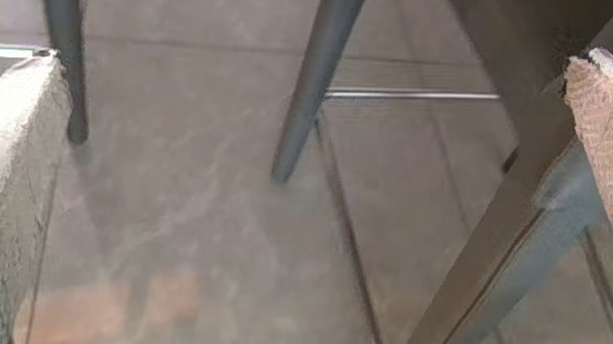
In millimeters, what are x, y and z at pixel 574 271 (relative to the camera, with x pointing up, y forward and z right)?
(-141, 987, 386)

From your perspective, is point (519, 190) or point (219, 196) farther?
point (219, 196)

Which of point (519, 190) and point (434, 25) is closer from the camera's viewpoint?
point (519, 190)

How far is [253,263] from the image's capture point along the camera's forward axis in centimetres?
87.6

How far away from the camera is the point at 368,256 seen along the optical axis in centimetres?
92.2

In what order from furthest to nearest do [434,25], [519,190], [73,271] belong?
[434,25], [73,271], [519,190]

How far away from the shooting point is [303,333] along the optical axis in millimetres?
837

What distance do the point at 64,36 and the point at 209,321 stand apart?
385 mm

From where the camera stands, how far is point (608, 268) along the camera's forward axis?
3.296 ft

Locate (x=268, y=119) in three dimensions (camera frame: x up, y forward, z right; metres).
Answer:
(0.085, 1.027, -0.060)

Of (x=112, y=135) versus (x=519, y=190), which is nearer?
(x=519, y=190)

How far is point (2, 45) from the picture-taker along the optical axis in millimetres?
999

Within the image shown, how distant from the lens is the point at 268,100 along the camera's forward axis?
1.052 m

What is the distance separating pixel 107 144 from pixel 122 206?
10.8 cm

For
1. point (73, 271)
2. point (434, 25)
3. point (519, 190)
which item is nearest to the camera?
point (519, 190)

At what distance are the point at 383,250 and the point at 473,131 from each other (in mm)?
299

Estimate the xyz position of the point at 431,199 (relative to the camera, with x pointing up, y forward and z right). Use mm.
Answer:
(-38, 1004, 187)

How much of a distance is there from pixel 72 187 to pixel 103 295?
0.553 feet

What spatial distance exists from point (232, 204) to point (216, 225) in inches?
1.65

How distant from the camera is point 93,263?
0.826 metres

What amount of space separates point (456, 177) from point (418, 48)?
28.7 centimetres

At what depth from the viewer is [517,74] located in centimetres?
38.3

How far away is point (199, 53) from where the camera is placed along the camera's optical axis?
107.9cm
